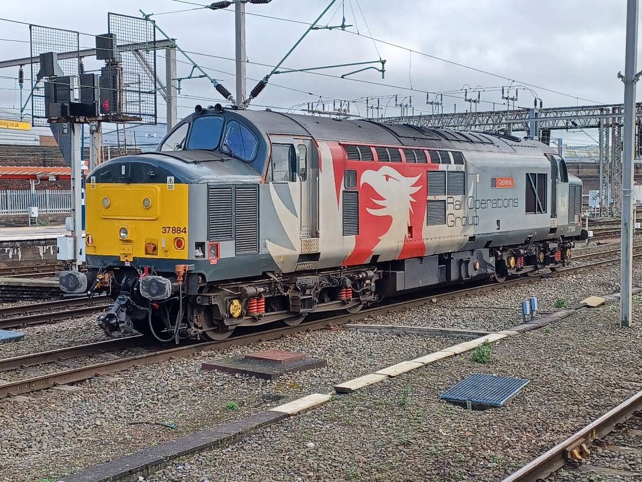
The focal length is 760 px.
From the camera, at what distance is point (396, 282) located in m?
15.7

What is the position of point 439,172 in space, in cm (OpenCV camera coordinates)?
(259, -150, 1662)

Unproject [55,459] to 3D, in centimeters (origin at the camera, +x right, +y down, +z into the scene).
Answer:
(-251, 206, 718)

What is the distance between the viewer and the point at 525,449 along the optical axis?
23.3ft

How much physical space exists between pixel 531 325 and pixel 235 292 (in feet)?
17.6

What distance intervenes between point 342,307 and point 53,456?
7.96m

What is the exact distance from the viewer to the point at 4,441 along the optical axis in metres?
7.66

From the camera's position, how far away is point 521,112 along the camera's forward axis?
52094 mm

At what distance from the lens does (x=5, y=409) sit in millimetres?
8828

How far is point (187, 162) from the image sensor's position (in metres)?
11.6

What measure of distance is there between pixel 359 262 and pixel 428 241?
2.37 metres

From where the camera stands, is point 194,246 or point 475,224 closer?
point 194,246

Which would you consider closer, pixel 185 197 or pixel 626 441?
pixel 626 441

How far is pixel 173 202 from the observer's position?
37.1ft

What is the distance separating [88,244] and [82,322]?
272 centimetres

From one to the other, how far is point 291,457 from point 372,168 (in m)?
8.39

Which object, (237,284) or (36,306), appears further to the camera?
(36,306)

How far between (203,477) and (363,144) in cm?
901

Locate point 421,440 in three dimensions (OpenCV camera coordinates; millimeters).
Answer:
(967, 1914, 7297)

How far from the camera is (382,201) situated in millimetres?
14766

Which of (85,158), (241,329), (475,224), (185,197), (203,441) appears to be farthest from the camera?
(85,158)

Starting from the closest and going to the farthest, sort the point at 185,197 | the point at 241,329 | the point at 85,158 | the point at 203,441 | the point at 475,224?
the point at 203,441, the point at 185,197, the point at 241,329, the point at 475,224, the point at 85,158

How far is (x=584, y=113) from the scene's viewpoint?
5138cm
